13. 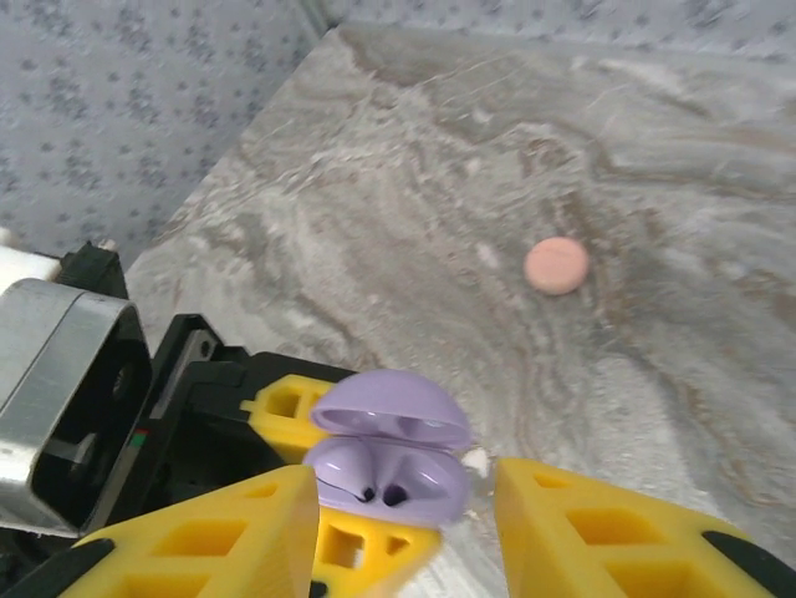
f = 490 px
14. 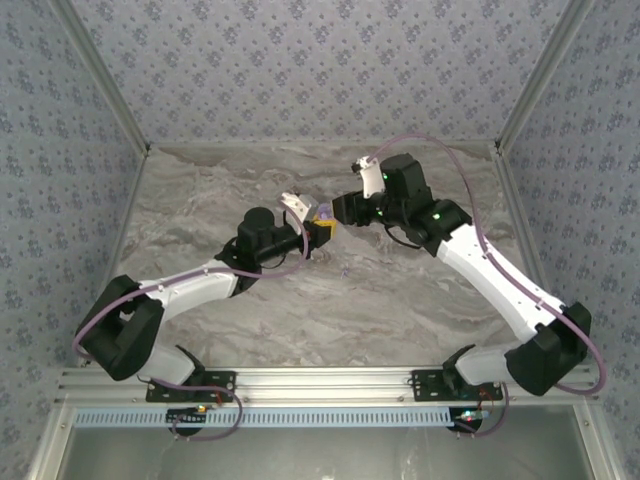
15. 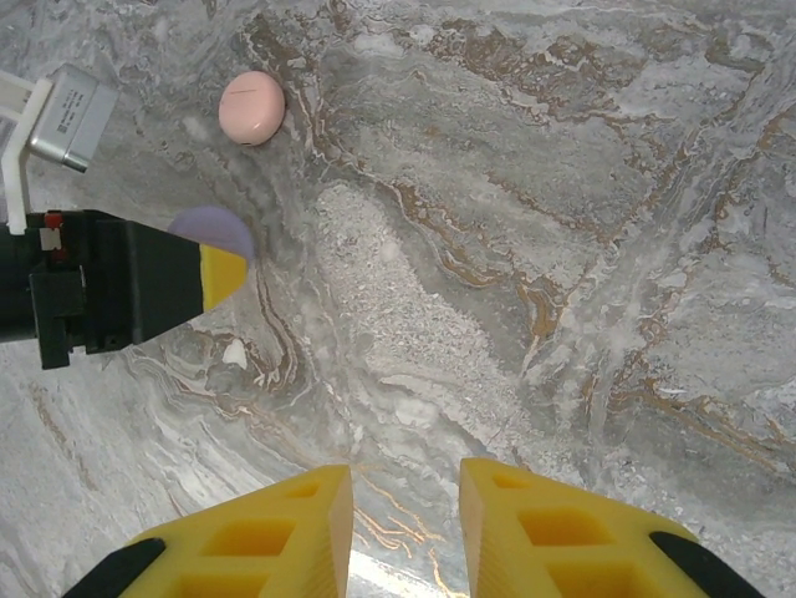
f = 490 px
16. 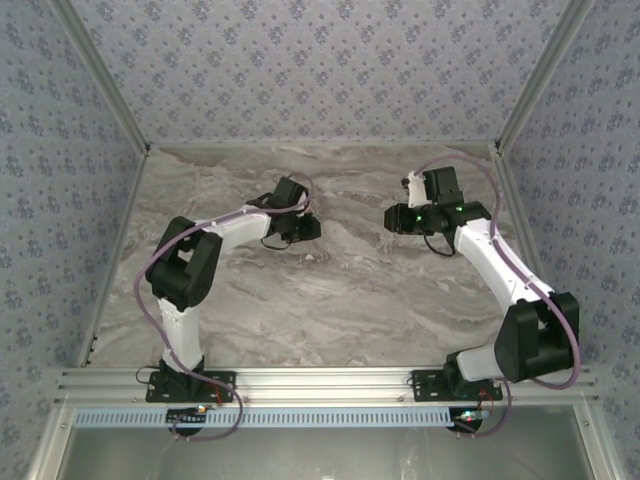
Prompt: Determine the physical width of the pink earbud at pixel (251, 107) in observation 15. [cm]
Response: 4.9

